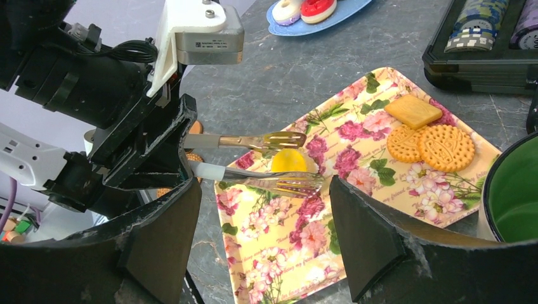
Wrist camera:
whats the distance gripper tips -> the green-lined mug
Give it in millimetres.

203 mm

